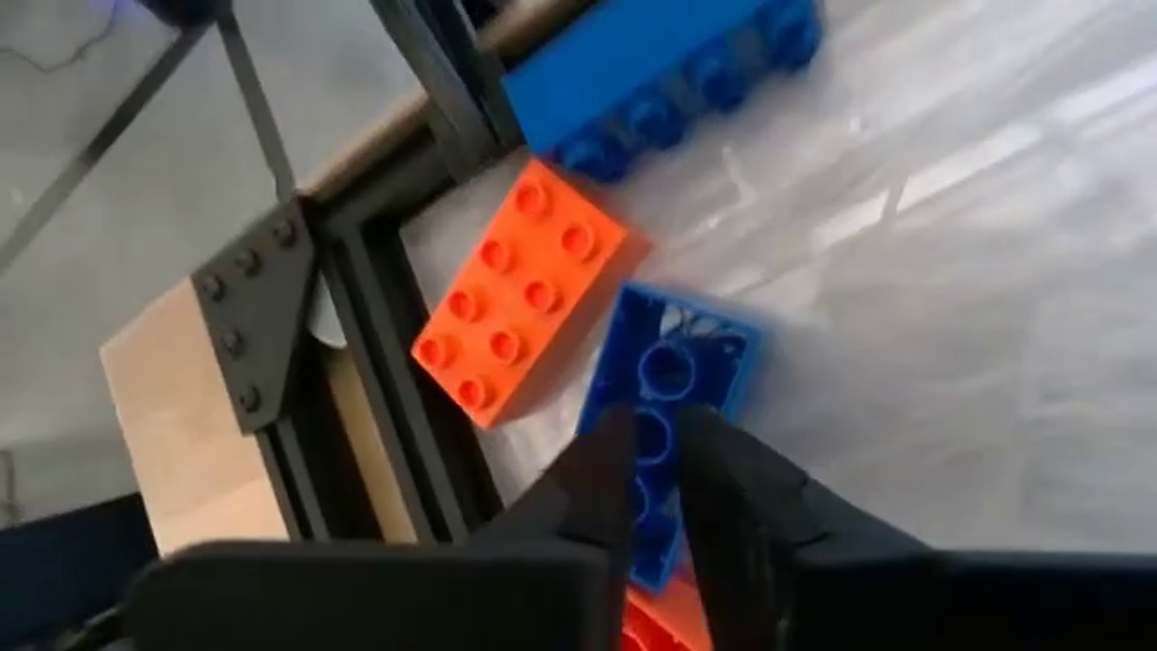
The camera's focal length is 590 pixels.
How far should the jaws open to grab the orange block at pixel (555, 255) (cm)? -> around 3.6 cm
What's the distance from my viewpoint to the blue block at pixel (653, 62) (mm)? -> around 115 mm
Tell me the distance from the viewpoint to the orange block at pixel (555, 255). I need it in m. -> around 0.141 m
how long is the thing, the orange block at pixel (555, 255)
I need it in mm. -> around 60 mm
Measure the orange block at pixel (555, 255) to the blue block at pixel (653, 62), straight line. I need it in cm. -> around 4.8 cm
